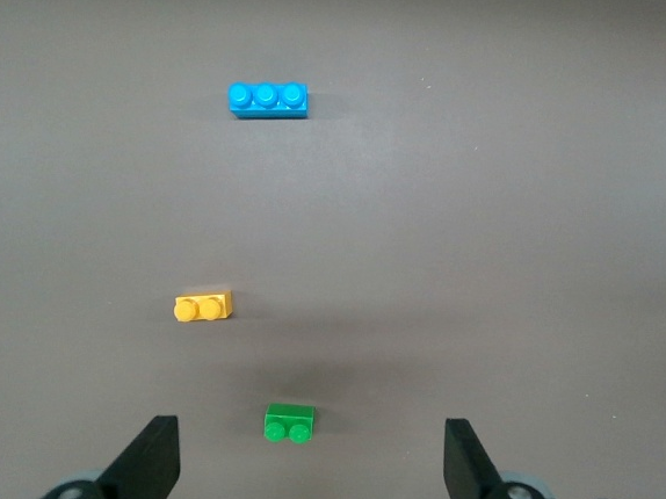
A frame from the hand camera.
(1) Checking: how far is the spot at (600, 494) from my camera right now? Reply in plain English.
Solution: It's roughly 63.9 cm from the lens.
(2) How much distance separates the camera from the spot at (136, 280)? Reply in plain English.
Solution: Somewhere near 60.9 cm.
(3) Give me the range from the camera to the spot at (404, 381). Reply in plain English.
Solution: 62.3 cm from the camera.
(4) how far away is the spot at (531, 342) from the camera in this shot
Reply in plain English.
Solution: It's 61.9 cm away.
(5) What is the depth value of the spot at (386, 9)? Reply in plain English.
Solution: About 57.8 cm from the camera.
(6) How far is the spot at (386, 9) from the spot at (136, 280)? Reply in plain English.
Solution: I'd say 48.4 cm.
